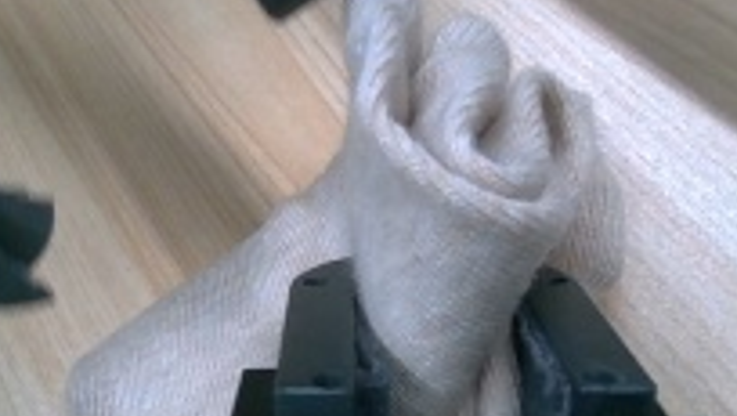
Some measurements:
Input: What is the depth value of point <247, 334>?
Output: 3.8in
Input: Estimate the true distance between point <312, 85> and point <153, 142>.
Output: 1.4in
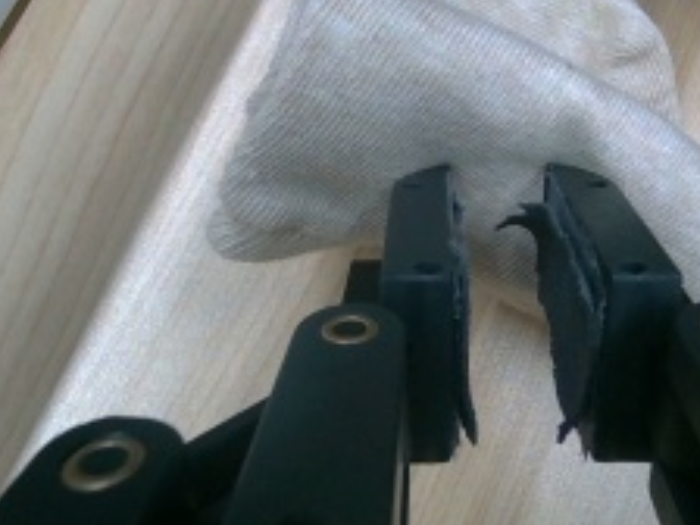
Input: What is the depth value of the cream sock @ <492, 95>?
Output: 3.1in
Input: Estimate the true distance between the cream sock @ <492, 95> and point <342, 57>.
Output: 0.7in
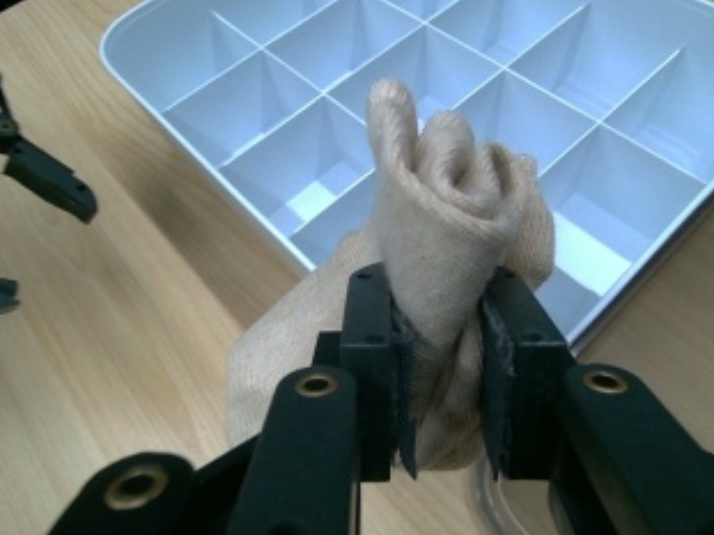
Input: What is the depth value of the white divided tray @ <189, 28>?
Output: 12.6in
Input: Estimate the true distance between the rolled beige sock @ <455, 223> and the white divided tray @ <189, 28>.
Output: 12.2in
